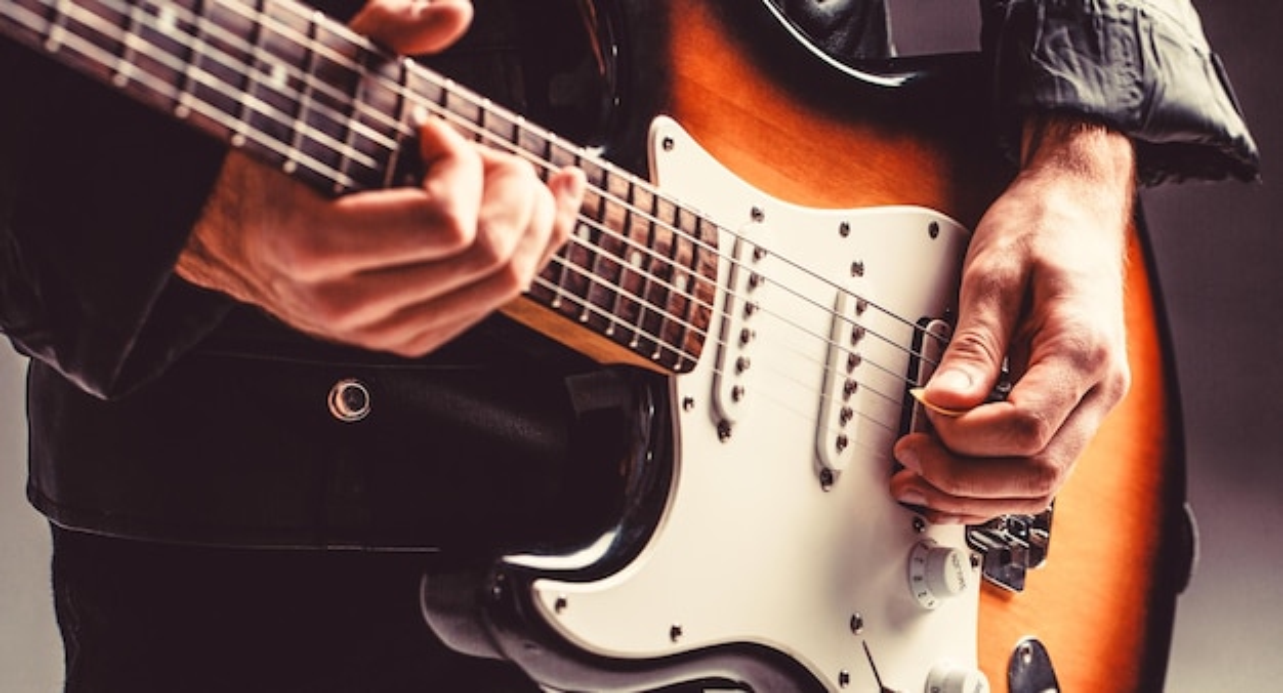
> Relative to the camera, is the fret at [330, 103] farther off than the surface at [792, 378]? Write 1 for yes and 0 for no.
0
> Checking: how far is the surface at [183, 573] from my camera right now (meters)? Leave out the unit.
0.72
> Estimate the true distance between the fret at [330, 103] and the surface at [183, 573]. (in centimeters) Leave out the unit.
20
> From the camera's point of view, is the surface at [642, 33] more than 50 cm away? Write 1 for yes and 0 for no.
1
